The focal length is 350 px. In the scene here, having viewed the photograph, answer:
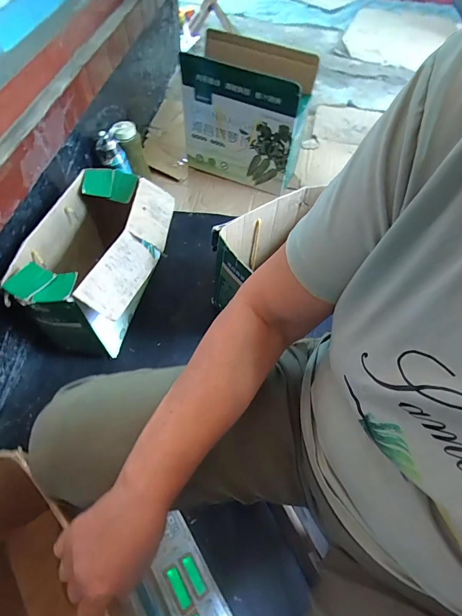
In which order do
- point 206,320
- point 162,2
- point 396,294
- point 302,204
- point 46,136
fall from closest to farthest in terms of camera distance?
point 396,294 < point 46,136 < point 302,204 < point 206,320 < point 162,2

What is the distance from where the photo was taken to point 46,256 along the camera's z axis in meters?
0.77

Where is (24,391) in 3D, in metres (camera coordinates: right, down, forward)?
(-0.455, 0.184, 0.778)

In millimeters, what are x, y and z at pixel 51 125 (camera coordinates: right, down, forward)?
(-354, -360, 700)

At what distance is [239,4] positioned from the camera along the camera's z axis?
1.84 meters

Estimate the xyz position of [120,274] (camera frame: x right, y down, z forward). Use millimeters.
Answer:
(-217, -66, 696)

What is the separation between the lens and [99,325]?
2.666 ft

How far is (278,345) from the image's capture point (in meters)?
0.37

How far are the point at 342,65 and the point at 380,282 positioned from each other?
1.72 m

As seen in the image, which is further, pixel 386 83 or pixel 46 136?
pixel 386 83

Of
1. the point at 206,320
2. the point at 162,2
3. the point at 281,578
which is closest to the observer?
the point at 281,578

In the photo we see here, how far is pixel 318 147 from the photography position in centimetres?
125.2

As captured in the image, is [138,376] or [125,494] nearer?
[125,494]

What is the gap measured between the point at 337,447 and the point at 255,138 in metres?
0.93

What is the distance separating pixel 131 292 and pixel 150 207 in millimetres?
215

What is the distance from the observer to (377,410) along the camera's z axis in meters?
0.27

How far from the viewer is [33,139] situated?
650 mm

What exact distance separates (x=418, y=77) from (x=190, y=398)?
0.977 ft

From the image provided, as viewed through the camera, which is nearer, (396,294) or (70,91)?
(396,294)

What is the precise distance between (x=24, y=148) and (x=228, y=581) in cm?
84.8

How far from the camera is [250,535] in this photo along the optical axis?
64.1cm

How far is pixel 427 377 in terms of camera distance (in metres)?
0.23

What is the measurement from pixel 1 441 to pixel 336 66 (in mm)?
1818
